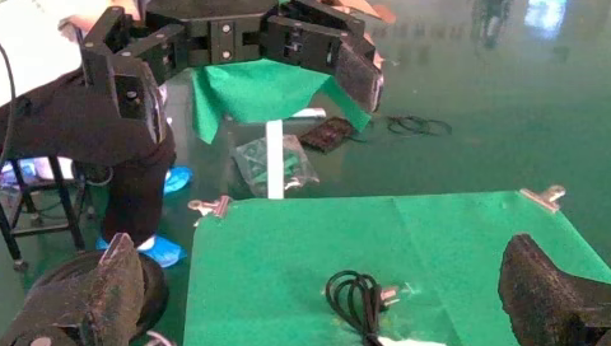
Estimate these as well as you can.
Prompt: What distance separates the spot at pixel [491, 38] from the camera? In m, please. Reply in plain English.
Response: That's 3.65 m.

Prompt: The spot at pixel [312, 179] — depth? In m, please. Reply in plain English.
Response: It's 2.20 m away.

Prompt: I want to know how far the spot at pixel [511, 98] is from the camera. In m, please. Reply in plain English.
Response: 2.88 m.

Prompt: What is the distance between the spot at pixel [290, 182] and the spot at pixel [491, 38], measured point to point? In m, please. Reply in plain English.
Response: Close to 2.13 m.

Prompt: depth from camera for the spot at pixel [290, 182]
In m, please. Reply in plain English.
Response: 2.17 m, roughly.

